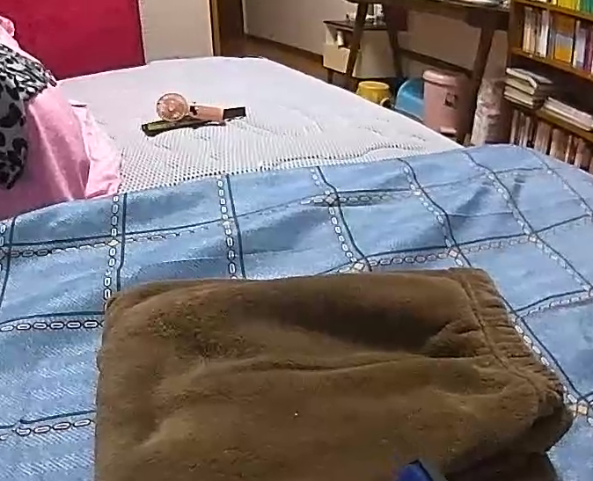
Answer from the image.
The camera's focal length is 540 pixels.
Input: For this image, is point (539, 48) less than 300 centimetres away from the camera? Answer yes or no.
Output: yes
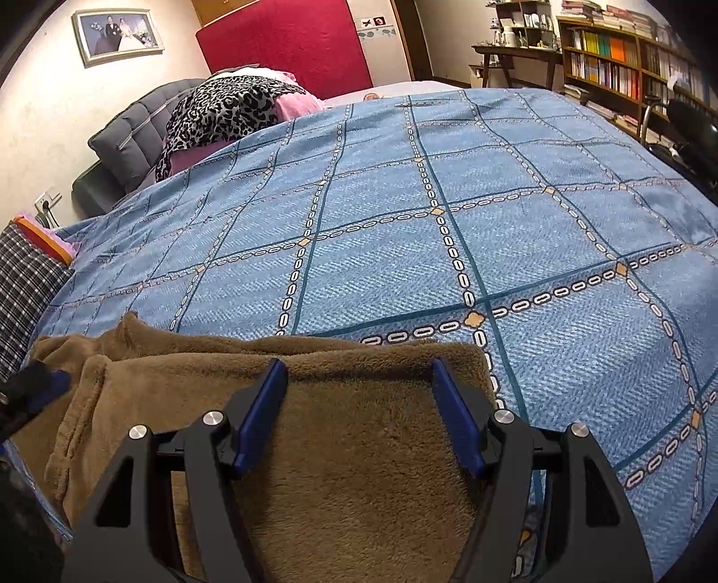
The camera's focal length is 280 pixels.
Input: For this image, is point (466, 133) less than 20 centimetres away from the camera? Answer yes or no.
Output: no
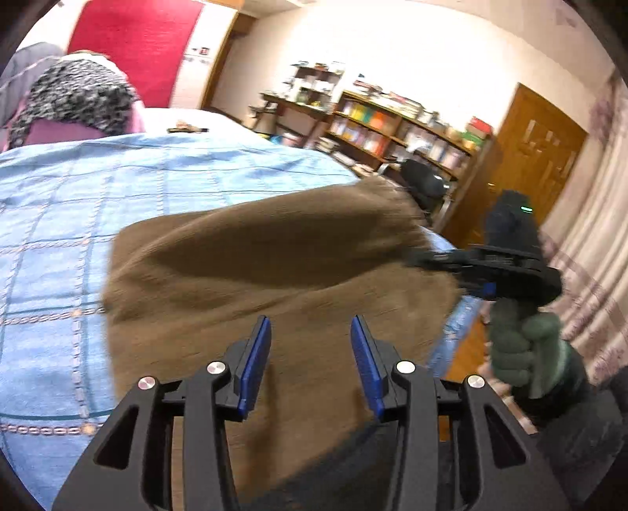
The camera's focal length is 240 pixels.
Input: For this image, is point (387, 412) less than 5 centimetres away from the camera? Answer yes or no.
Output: no
